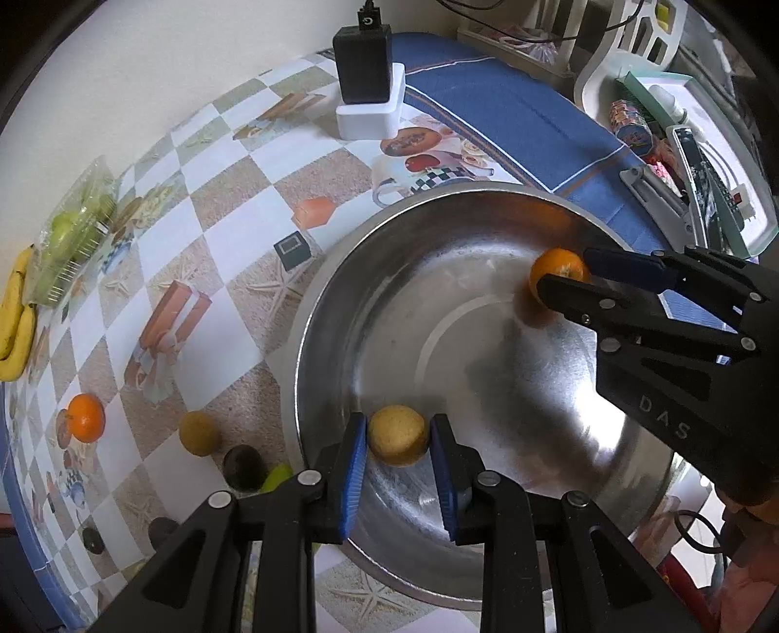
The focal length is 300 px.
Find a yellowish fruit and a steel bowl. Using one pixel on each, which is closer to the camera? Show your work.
Yellowish fruit: at (396, 427), depth ≈ 10.9 cm
Steel bowl: at (420, 313), depth ≈ 16.7 cm
Depths: 10.9 < 16.7
Answer: yellowish fruit
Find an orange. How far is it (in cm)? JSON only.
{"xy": [561, 262], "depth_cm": 14.4}
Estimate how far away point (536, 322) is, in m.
0.166
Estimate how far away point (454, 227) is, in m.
0.165
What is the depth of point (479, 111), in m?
0.218
